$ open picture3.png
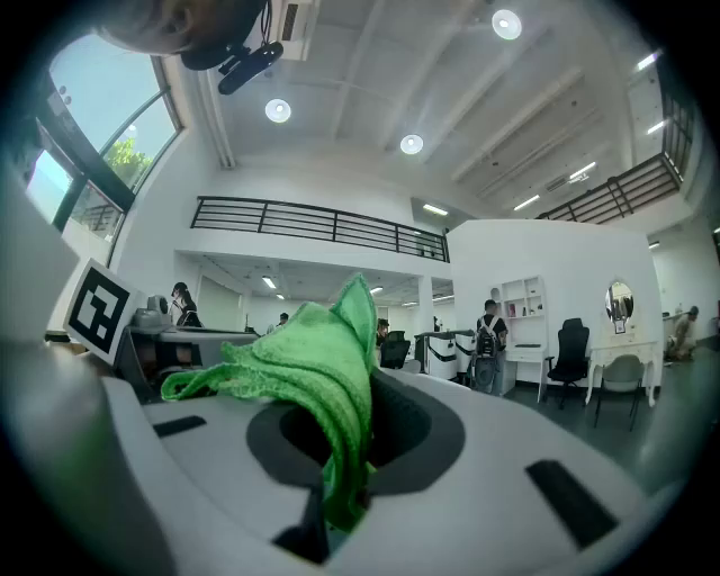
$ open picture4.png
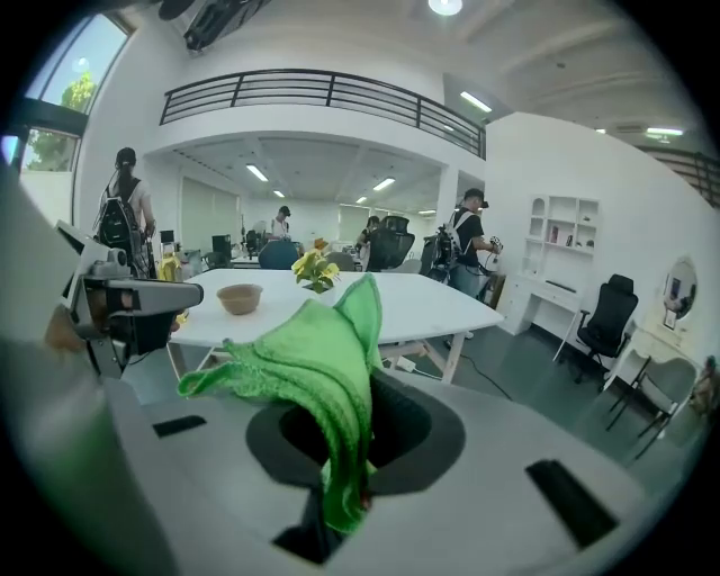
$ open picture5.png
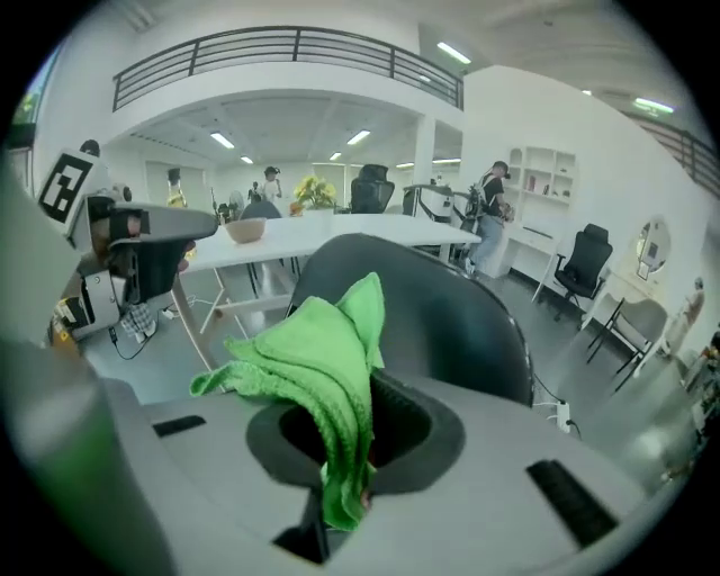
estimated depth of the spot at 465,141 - 2.14 m.
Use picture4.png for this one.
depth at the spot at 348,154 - 2.69 m.
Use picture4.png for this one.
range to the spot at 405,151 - 2.06 m.
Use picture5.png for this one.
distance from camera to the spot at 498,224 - 1.73 m.
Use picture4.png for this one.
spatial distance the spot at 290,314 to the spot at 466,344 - 1.76 m.
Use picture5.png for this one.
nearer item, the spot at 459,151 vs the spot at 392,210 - The spot at 392,210.
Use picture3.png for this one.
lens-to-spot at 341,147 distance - 3.70 m.
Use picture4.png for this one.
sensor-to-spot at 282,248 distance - 1.65 m.
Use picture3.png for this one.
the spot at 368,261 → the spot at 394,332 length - 1.53 m.
